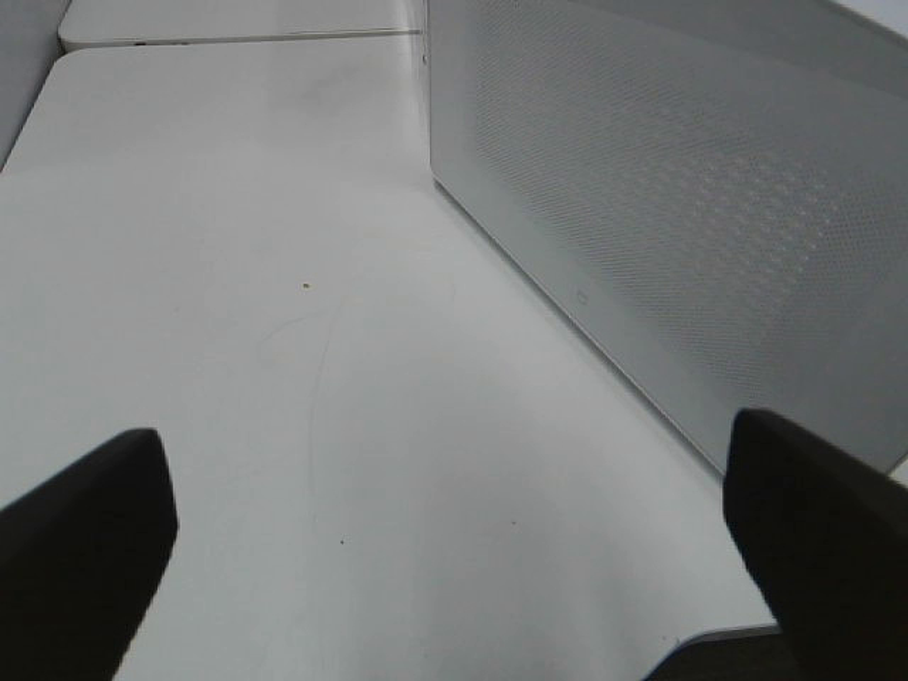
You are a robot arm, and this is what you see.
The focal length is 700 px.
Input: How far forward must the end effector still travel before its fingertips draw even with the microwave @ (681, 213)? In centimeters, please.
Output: Approximately 20.9 cm.
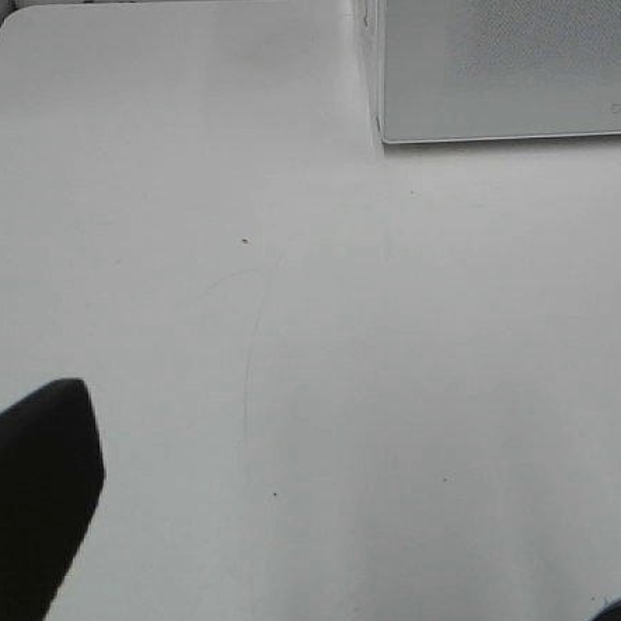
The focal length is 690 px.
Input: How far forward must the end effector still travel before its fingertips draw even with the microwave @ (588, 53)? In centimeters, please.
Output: Approximately 40.2 cm.
